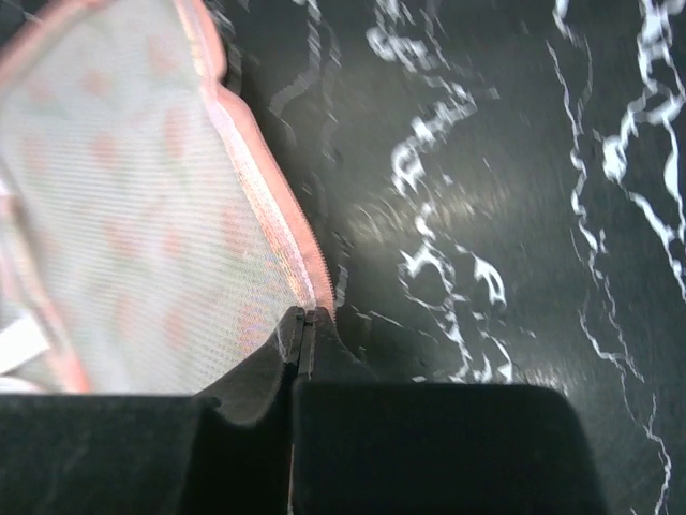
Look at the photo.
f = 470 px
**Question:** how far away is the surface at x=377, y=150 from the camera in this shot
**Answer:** roughly 261 millimeters

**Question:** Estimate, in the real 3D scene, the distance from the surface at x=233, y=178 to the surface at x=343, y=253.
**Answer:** roughly 73 millimeters

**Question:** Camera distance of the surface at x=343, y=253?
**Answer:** roughly 260 millimeters

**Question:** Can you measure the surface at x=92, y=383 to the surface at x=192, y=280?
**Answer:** roughly 87 millimeters

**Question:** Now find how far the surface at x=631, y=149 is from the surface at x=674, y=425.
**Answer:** roughly 141 millimeters

